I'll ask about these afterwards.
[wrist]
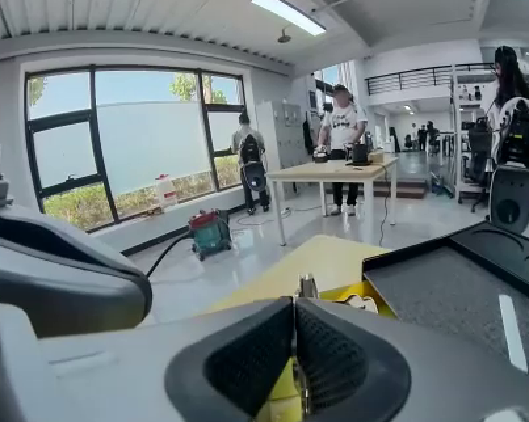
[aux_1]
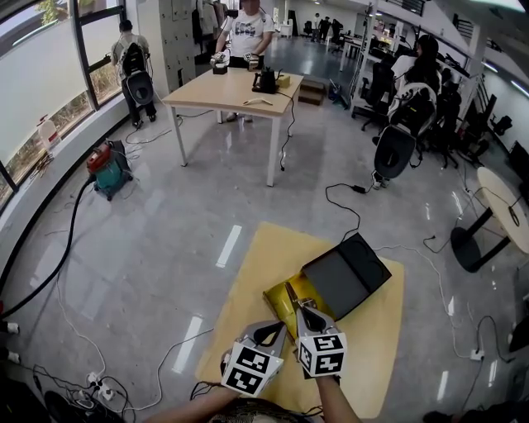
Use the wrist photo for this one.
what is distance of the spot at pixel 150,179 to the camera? 26.4 feet
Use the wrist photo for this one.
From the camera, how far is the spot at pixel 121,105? 22.4 feet
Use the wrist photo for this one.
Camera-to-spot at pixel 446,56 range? 20.6 feet
